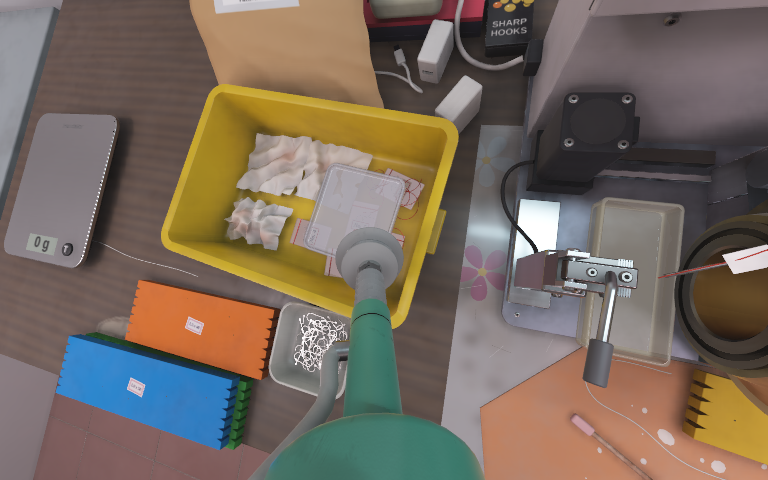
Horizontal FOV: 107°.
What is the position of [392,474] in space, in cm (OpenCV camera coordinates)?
(0.1, 4.0, 4.9)

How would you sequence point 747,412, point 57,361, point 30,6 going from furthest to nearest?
point 30,6 > point 57,361 > point 747,412

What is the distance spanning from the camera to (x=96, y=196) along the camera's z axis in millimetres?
394

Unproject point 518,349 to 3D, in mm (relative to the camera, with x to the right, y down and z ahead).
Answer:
(123, 100, 264)

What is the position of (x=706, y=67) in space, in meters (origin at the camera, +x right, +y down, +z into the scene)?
(0.187, -0.100, 0.167)

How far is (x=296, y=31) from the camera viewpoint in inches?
11.10

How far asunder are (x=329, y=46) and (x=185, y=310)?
0.334 m

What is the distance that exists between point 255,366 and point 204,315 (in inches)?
3.49

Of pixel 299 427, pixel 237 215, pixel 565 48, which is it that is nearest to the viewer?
pixel 299 427

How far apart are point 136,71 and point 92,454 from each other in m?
1.743

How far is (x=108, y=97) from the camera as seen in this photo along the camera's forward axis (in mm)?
440

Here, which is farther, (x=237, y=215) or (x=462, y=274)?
(x=237, y=215)

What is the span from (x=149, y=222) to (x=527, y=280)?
0.461m

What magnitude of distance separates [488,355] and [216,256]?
27.4 cm

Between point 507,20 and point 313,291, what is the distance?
1.060 feet

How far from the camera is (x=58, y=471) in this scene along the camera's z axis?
1315 millimetres

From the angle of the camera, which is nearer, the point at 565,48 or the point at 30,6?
the point at 565,48

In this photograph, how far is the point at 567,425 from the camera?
0.808 feet

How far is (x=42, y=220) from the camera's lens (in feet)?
1.357

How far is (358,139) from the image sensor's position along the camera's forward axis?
0.983 feet

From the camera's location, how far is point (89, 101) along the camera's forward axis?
1.474 feet

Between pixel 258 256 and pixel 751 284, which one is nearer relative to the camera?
pixel 751 284

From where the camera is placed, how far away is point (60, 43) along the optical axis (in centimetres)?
48.6
